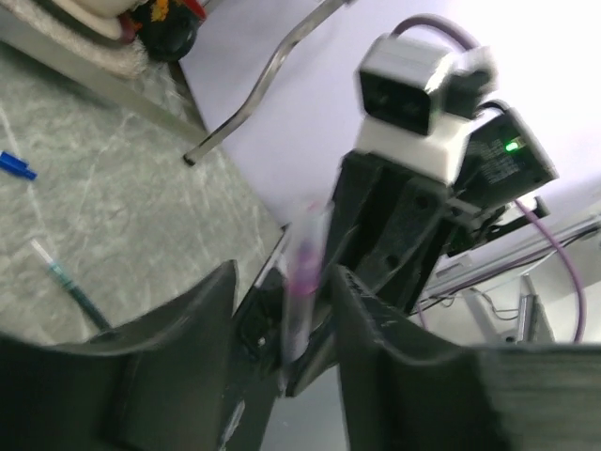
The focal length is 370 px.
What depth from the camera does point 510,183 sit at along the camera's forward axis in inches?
9.29

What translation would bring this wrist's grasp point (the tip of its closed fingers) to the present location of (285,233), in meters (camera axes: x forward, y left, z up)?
(0.665, 0.023, 0.005)

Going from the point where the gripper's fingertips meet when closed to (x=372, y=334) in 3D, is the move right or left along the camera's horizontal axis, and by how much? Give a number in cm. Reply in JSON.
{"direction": "right", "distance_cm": 2.1}

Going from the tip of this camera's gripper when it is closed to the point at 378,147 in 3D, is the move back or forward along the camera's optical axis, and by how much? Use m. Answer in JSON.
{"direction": "forward", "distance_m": 0.059}

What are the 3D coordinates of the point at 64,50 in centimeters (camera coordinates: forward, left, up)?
(39.0, 25.2, 19.0)

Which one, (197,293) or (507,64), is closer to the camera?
(197,293)

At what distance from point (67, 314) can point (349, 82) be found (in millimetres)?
618

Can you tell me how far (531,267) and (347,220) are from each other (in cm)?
62.7

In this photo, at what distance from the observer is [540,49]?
2.129ft

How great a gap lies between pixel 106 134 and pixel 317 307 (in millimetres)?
429

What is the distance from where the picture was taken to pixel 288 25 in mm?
700

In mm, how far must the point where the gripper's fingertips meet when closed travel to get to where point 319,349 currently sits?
48

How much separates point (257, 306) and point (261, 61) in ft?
1.590

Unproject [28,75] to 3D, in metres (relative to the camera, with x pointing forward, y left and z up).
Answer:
(0.423, 0.315, 0.177)

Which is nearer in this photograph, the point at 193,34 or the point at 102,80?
the point at 102,80

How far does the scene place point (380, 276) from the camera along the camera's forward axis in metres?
0.183

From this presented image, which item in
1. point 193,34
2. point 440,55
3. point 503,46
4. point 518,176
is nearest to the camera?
point 440,55

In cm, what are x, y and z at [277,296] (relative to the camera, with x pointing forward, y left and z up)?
(57.8, 3.4, -10.8)

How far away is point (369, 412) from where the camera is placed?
73 millimetres

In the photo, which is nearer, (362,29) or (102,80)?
(102,80)

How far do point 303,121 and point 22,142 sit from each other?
0.506 meters

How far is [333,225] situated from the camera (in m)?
0.197

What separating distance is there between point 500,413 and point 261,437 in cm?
48.3

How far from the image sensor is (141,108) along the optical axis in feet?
1.608

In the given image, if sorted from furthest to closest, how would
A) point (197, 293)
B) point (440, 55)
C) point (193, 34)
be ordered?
1. point (193, 34)
2. point (440, 55)
3. point (197, 293)

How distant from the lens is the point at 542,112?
685mm

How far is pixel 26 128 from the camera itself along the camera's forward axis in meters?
0.386
